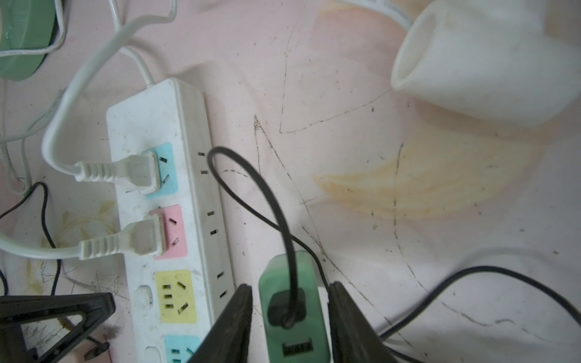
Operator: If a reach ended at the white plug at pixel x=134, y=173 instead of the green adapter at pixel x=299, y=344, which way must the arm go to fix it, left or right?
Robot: Right.
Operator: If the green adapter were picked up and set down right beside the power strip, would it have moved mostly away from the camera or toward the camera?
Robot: Away from the camera.
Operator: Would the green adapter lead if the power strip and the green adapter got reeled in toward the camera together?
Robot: Yes.
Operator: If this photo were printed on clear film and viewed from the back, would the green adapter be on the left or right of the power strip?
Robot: Left.
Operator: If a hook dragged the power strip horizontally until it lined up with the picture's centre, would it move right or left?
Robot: Right.
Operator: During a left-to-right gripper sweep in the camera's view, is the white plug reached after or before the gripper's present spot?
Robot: Before.
